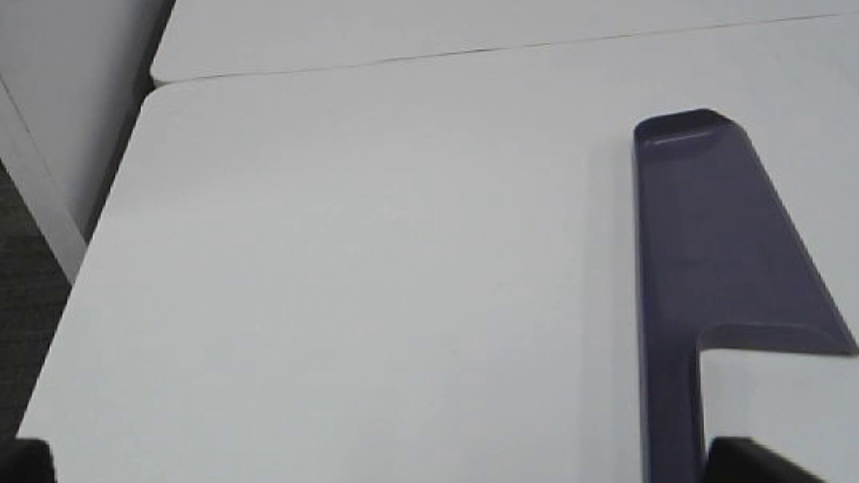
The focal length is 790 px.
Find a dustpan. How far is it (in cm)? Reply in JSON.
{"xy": [730, 258], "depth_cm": 49.1}
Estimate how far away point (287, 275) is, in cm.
52.3
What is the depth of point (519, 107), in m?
0.616
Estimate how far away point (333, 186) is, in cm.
57.9
